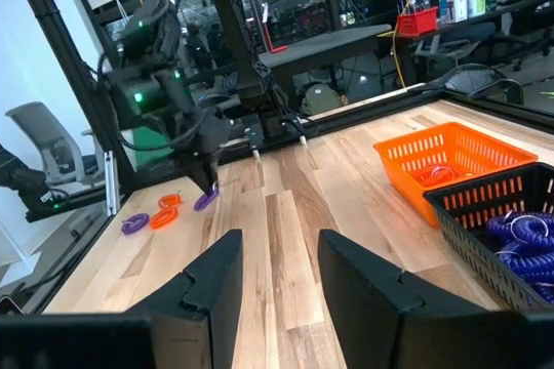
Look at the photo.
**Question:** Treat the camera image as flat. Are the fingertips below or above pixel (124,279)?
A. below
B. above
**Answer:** B. above

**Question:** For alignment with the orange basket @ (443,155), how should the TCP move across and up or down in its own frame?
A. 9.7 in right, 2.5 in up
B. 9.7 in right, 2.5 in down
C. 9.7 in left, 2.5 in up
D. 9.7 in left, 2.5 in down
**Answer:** B. 9.7 in right, 2.5 in down

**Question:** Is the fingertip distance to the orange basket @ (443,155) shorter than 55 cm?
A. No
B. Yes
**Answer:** B. Yes

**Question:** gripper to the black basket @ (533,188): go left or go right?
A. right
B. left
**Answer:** A. right

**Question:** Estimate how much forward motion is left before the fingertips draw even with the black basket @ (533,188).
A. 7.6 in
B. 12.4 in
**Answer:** A. 7.6 in

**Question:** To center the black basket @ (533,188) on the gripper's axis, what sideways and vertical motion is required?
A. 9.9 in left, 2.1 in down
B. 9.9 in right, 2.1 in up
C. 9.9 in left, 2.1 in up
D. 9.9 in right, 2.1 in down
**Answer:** D. 9.9 in right, 2.1 in down

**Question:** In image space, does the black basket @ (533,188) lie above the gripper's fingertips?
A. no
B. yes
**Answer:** B. yes

